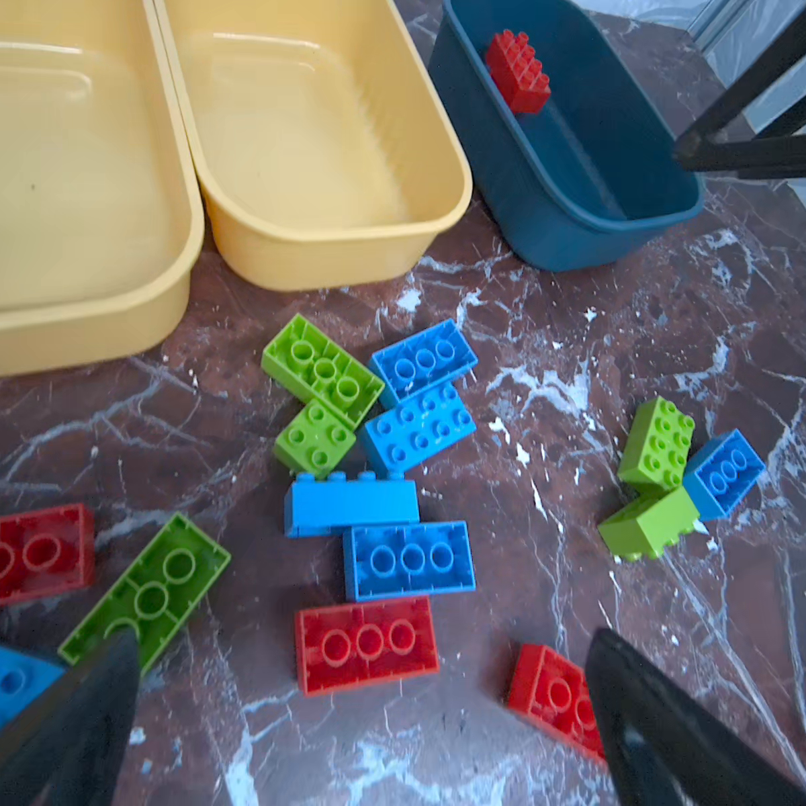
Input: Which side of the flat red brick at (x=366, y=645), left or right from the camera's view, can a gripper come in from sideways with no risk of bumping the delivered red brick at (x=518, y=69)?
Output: Left
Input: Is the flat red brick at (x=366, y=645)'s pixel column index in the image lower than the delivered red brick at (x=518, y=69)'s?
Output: Yes
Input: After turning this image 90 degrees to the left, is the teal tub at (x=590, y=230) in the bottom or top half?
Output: Top
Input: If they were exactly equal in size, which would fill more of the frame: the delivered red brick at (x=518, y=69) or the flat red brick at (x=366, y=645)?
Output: The flat red brick
